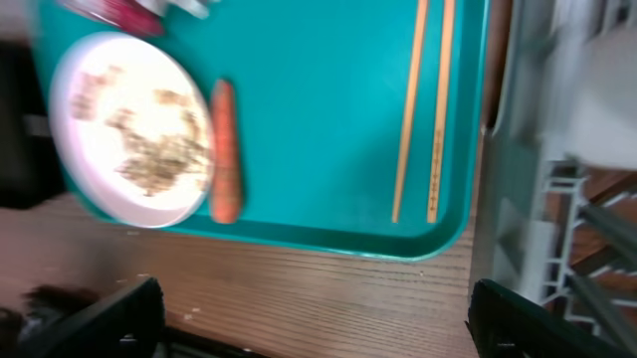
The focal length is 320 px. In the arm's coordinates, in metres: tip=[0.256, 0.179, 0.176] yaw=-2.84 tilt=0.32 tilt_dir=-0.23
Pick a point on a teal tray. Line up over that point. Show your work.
Teal tray: at (313, 56)
Spot straight below the gripper: (379, 163)
Gap right in the picture: about -0.058 m
Gap up in the picture: about 0.084 m
Picture right, in the arm's axes = (cos(yaw), sin(yaw)) = (cos(-2.84), sin(-2.84)) = (-0.955, -0.297)
Picture up, in the arm's axes = (-sin(yaw), cos(yaw)) = (0.297, -0.955)
Move = gap right * picture right + gap up * picture up = -0.058 * (-0.955, -0.297) + 0.084 * (0.297, -0.955) = (0.080, -0.063) m
Target = tip + move = (0.256, 0.179) + (0.080, -0.063) = (0.336, 0.116) m
Distance to move = sqrt(0.080^2 + (-0.063)^2) = 0.102 m
Lined up to begin with (within 0.02 m)? 0.102 >= 0.02, so no
